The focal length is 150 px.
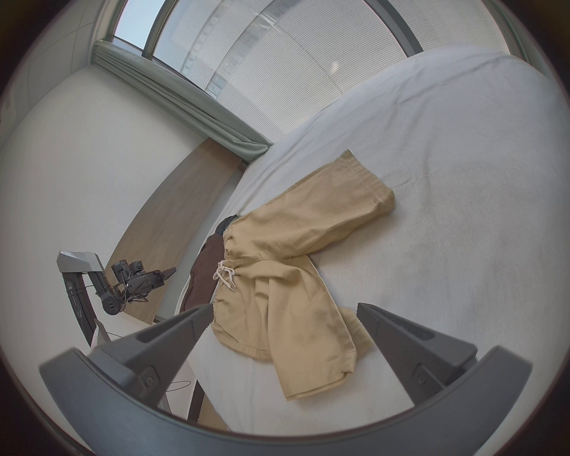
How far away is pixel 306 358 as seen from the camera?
0.453ft

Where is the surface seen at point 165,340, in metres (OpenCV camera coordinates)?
(-0.050, 0.047, 0.045)

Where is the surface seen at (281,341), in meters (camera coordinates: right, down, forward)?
(-0.004, 0.147, 0.172)

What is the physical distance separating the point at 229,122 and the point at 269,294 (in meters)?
1.335

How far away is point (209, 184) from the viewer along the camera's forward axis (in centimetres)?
111.8

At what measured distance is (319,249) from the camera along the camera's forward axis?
0.246 metres

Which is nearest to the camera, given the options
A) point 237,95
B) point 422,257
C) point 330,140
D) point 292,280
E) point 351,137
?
point 422,257

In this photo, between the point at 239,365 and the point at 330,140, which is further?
the point at 330,140

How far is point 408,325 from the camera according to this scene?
0.164 ft

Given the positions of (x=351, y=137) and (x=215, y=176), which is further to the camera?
(x=215, y=176)

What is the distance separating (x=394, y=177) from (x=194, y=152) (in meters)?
1.387

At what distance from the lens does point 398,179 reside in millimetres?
197

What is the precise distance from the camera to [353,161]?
303mm

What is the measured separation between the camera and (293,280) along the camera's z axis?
0.771 ft

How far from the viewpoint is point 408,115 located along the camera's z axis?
239 millimetres

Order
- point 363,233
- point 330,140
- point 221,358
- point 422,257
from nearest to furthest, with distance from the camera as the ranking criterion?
point 422,257
point 363,233
point 221,358
point 330,140

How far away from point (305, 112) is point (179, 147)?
108.0 cm

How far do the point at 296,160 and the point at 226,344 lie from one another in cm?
61.7

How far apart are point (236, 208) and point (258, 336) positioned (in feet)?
2.120

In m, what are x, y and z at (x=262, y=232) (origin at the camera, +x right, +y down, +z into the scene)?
(-0.056, 0.012, 0.400)

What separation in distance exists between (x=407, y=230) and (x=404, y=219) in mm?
17

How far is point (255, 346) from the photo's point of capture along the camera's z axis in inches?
8.59

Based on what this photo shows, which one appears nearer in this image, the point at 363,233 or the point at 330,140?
the point at 363,233
